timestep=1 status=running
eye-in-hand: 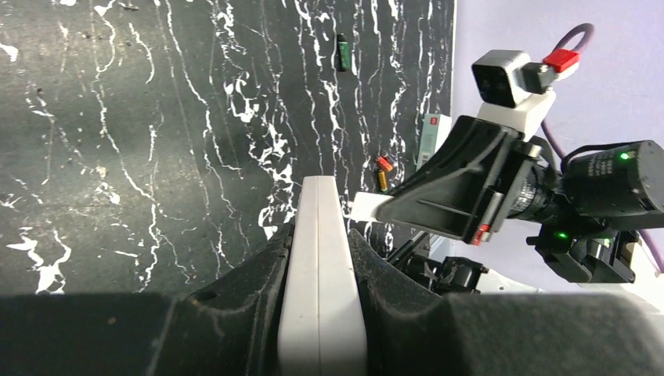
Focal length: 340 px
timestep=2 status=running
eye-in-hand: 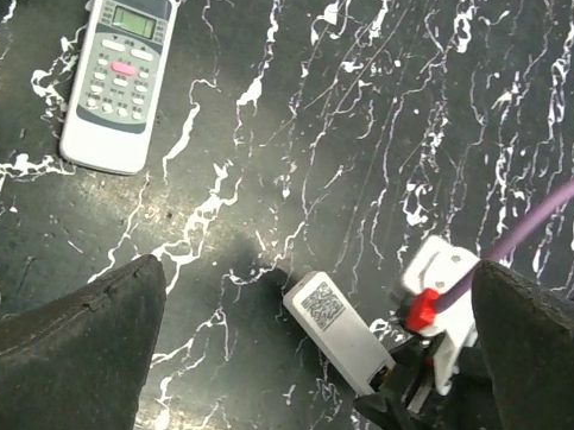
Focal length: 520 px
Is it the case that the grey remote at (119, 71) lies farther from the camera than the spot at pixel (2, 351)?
yep
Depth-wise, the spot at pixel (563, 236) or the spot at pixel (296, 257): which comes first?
the spot at pixel (296, 257)
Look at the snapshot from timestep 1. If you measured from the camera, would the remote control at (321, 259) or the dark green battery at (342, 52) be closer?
the remote control
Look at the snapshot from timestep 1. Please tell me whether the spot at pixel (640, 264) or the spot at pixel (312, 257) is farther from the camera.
the spot at pixel (640, 264)
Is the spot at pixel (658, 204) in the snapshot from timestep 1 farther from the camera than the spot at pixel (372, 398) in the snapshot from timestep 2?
nope
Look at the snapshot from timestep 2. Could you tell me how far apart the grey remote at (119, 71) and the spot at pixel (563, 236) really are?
19.9 in
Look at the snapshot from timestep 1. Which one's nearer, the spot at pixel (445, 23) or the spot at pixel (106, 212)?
the spot at pixel (106, 212)
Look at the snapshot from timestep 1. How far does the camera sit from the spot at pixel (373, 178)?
20.7 in
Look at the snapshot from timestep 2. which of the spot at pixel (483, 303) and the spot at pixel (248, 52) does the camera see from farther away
the spot at pixel (248, 52)
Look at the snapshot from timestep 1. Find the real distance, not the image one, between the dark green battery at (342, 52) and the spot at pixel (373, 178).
7.7 in
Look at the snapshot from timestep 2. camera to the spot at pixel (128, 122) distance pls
14.0 in
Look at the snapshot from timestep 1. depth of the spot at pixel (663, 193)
9.9 in
